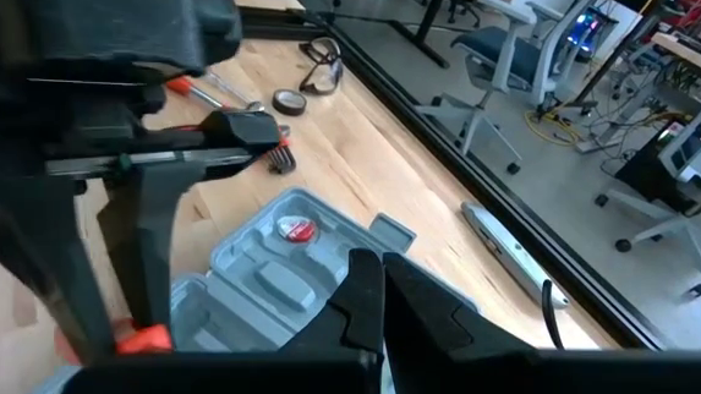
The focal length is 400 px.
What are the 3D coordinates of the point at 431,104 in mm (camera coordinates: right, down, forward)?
(494, -564, 2436)

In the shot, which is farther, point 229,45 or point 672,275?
point 672,275

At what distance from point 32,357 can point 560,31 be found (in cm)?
196.2

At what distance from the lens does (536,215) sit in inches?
78.91

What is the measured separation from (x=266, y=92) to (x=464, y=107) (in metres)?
1.980

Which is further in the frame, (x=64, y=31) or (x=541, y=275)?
(x=541, y=275)

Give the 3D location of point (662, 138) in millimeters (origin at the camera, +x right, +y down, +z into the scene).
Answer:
(1839, -342, 2333)

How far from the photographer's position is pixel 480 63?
1879 mm

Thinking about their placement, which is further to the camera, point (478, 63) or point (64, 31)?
point (478, 63)

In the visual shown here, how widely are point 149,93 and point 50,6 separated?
59 mm

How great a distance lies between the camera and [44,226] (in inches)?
5.00

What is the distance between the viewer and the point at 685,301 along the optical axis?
6.196 feet

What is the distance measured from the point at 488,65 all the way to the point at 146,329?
1.951m

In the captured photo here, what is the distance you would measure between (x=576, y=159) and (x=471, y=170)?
2.556m

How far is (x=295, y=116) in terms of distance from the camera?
0.506m

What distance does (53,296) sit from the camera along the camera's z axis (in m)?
0.130

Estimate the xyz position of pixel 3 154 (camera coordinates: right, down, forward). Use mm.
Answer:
(-111, -13, 125)

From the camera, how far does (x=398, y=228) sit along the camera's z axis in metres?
0.365

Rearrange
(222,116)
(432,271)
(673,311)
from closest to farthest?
(222,116) < (432,271) < (673,311)

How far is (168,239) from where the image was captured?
6.34 inches

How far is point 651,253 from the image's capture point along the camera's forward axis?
2.104 m

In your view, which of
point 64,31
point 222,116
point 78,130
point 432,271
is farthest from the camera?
point 432,271

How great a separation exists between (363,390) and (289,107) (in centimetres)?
49.0
